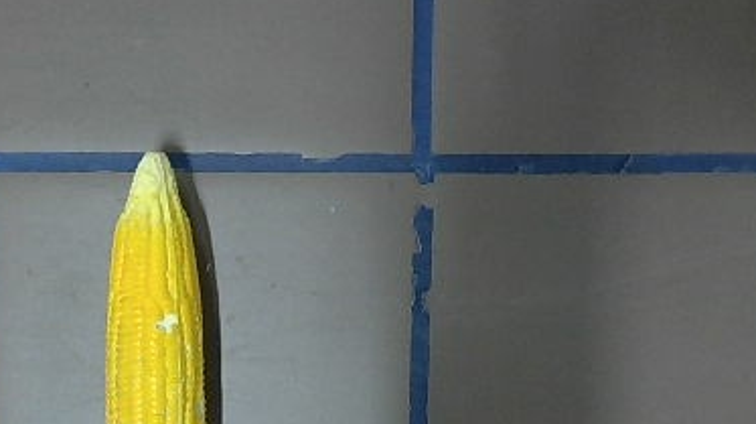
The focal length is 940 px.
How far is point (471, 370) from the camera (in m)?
0.500
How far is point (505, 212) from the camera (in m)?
0.485
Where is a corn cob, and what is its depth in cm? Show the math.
Pixel: (153, 305)
Edge pixels: (108, 335), (201, 335)
Size in pixels = 201 - 108 = 93 px
True size ≈ 4.7 cm
Depth = focal length × true size / size in pixels = 940 × 4.7 / 93 = 47.5 cm
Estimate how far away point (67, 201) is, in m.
0.494
